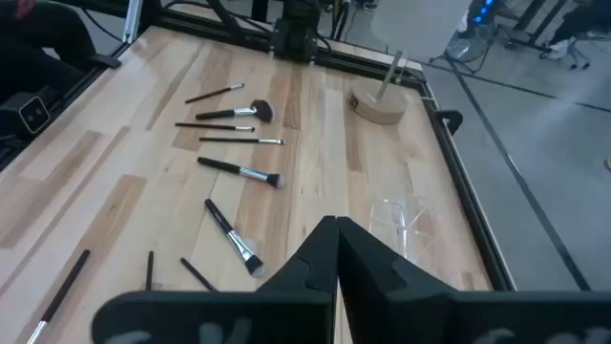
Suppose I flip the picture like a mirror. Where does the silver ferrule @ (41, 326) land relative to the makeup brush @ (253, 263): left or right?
right
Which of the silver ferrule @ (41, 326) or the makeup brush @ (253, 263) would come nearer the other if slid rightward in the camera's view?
the silver ferrule
